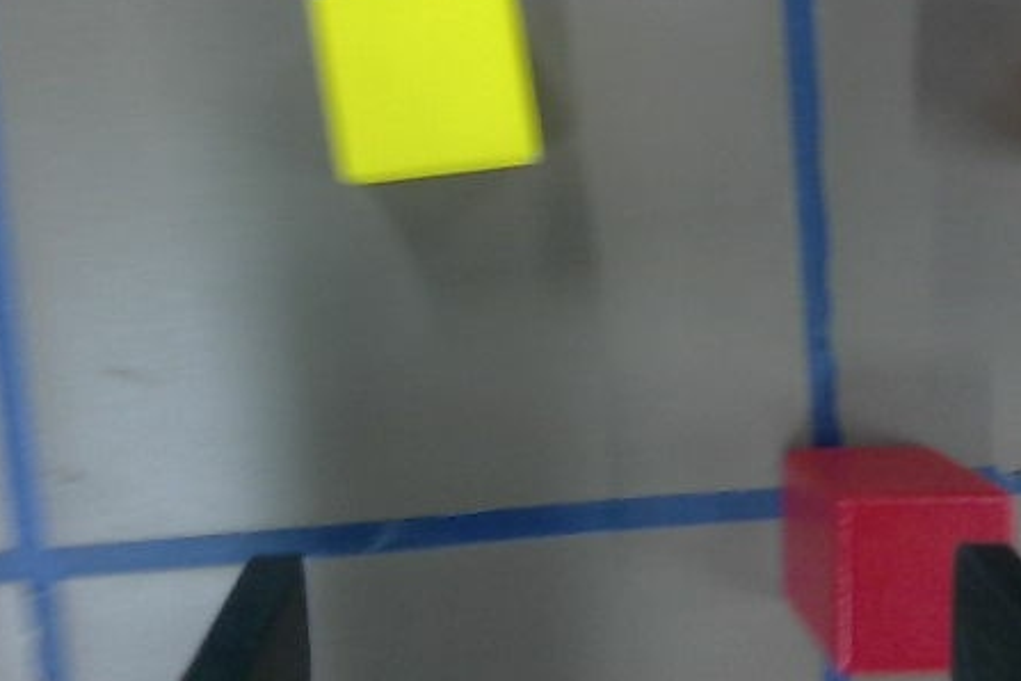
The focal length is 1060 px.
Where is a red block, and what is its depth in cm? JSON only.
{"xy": [880, 517], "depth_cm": 28.1}
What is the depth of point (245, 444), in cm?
31.6
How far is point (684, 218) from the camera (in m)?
0.322
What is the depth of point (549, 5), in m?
0.316
